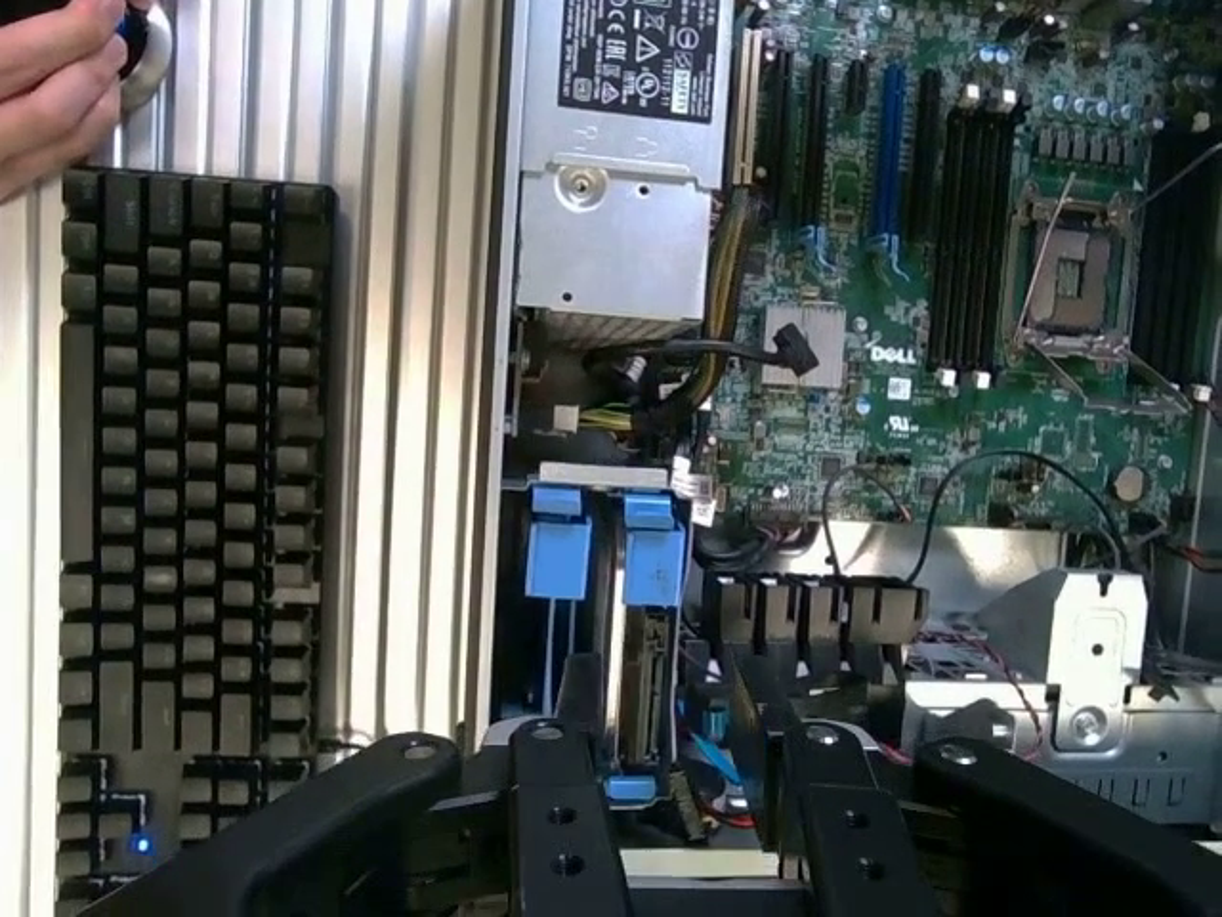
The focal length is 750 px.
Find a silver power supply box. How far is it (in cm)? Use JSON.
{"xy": [625, 109], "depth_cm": 24.2}
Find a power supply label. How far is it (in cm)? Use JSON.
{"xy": [634, 56], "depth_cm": 24.1}
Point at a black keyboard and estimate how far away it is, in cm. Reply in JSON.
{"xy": [197, 277], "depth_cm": 36.1}
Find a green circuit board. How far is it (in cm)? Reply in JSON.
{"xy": [787, 438], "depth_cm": 41.4}
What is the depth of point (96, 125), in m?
0.357
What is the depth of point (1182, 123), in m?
0.423
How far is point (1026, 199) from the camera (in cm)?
41.8
